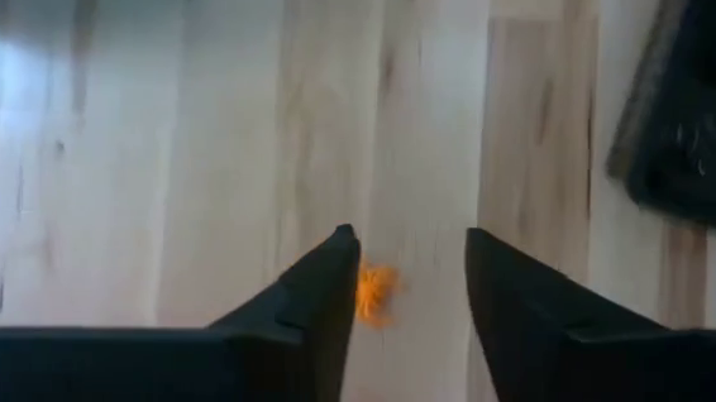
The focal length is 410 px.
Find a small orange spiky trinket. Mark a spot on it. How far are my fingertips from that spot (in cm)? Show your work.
Where the fingertips would meet: pixel (416, 249), depth ≈ 11.0 cm
Small orange spiky trinket: pixel (377, 276), depth ≈ 16.8 cm
Forward = object depth - fingertip depth = 16.8 - 11.0 = 5.8 cm
Right of the fingertips ≈ -1.0 cm
Down from the fingertips ≈ 2.1 cm
Straight-line distance = sqrt(forward^2 + right^2 + down^2) = sqrt(5.8^2 + (-1.0)^2 + 2.1^2) = 6.2 cm
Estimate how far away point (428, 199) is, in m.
0.167
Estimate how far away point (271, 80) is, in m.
0.177
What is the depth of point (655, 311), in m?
0.156
